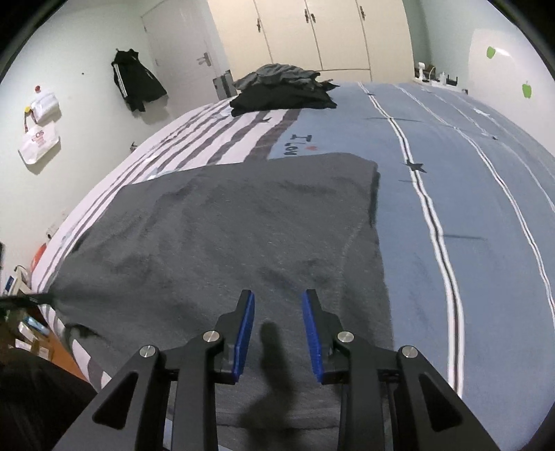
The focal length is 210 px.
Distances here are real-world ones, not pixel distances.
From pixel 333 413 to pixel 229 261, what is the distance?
0.460ft

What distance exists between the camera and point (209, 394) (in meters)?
0.05

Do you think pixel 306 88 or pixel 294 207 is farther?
pixel 306 88

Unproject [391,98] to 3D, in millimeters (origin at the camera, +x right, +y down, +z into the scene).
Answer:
(394, -487, 535)

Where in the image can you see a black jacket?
(135, 80)

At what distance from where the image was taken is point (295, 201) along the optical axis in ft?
0.71

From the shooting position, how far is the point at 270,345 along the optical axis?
5.02 inches

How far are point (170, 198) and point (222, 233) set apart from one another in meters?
0.13

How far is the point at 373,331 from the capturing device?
0.394 feet

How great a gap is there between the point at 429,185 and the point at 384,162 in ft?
0.25

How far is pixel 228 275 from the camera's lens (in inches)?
6.66

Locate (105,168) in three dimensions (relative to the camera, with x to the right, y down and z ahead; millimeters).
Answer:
(-1745, -737, 1575)

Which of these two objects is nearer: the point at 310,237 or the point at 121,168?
the point at 310,237

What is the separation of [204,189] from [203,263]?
0.389 ft

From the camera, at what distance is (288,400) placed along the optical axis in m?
0.10

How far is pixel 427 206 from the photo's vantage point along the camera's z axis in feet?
0.65

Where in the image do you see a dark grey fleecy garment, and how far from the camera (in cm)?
(243,243), 19.0 cm

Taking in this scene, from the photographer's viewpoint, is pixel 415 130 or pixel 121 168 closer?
pixel 415 130

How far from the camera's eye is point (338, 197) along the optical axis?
0.684ft
